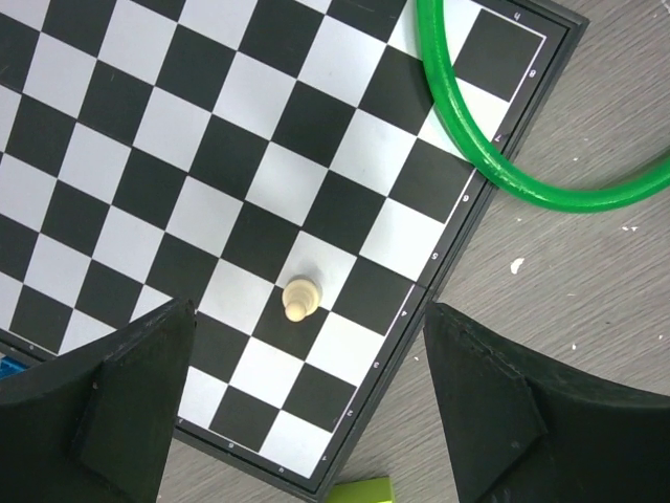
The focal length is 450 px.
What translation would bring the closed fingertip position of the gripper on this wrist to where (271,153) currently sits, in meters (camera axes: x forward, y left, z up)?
(0.099, 0.026, 0.073)

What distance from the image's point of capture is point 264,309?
0.265 m

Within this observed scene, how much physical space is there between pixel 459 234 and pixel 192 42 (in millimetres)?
178

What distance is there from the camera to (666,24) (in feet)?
0.807

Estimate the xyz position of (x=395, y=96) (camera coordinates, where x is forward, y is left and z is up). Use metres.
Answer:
(0.240, -0.031, 0.081)

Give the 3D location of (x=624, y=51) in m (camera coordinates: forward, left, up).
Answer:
(0.249, -0.156, 0.108)

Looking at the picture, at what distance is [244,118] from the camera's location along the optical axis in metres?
0.246

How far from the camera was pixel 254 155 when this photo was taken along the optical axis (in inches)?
9.80

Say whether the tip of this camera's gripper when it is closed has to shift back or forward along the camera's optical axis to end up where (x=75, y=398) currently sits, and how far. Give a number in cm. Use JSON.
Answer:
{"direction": "back", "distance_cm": 7.6}

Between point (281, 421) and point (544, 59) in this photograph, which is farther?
point (281, 421)

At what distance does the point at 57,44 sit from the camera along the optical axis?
0.244m

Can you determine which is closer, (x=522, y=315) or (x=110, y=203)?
(x=110, y=203)

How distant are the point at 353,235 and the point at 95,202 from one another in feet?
0.497

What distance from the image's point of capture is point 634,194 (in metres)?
0.245

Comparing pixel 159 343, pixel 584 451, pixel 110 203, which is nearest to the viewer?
pixel 584 451

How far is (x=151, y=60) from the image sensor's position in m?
0.243

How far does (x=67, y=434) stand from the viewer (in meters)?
0.071

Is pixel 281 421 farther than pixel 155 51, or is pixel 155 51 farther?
pixel 281 421

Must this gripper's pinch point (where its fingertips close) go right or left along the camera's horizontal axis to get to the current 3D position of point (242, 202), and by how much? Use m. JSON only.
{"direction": "left", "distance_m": 0.043}

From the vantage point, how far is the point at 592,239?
0.881ft

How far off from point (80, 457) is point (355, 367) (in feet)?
0.672

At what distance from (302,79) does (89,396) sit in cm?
20.2

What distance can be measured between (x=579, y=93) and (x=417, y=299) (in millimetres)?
145

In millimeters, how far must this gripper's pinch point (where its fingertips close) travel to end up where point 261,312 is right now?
123

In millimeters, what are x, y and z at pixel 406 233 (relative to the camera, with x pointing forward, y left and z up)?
(253, -39, 10)

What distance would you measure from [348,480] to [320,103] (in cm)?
24.3

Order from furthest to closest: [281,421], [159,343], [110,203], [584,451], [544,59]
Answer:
[281,421], [110,203], [544,59], [159,343], [584,451]
